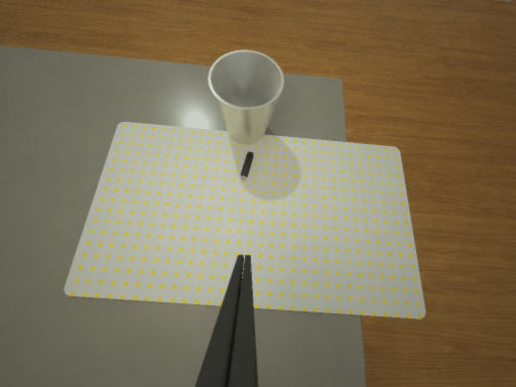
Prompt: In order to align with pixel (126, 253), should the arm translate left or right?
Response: For pixel (126, 253), it's left.

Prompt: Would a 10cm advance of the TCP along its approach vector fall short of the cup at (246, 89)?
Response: Yep.

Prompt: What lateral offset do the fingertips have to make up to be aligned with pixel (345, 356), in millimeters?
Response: Estimate: 115mm right.

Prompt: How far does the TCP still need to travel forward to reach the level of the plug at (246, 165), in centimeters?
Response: Around 19.5cm forward.

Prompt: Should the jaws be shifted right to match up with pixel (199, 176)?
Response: Nope.

